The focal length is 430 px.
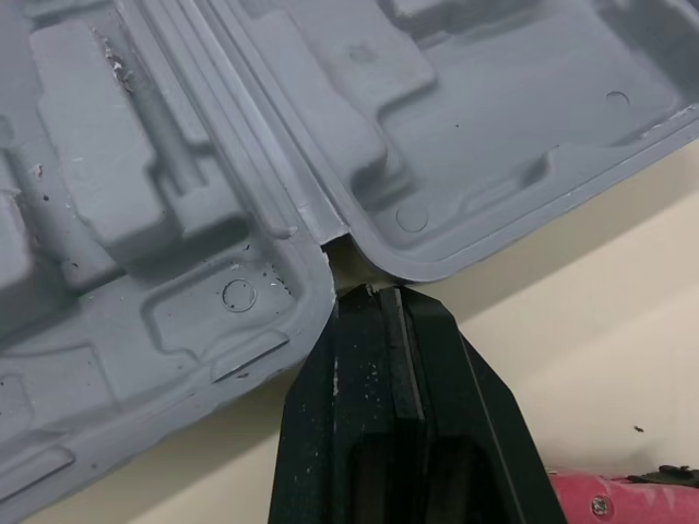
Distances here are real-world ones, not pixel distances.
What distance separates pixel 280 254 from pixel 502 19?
0.11 m

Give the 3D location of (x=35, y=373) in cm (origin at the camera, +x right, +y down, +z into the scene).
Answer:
(-7.0, 2.5, 9.4)

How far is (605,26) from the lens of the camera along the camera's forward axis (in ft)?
0.44

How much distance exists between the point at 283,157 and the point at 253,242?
0.02m

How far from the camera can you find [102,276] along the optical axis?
10.2cm

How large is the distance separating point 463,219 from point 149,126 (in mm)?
84

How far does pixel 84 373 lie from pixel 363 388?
2.80 inches

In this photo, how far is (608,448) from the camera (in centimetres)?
12.0

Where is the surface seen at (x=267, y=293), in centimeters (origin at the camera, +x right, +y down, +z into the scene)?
(-2.0, 0.7, 10.2)

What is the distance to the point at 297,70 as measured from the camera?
108mm

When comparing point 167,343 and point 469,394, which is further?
point 167,343

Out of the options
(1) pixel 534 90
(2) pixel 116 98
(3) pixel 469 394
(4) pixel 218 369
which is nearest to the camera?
(3) pixel 469 394

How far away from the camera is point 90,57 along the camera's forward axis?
0.11m

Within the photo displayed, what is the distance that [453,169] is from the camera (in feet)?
0.38

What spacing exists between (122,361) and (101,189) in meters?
0.04

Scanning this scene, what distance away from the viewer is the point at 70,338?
98 millimetres

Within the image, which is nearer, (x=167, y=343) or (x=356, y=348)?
(x=356, y=348)

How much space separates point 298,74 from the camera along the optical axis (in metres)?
0.11

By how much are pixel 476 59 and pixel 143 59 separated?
9.5 cm

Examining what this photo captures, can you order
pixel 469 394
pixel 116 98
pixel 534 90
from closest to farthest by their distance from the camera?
pixel 469 394 < pixel 116 98 < pixel 534 90

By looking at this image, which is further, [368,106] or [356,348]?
[368,106]

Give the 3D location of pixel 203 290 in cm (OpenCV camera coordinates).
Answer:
(-3.6, 0.7, 10.5)

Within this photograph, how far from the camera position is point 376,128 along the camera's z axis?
11.1 centimetres
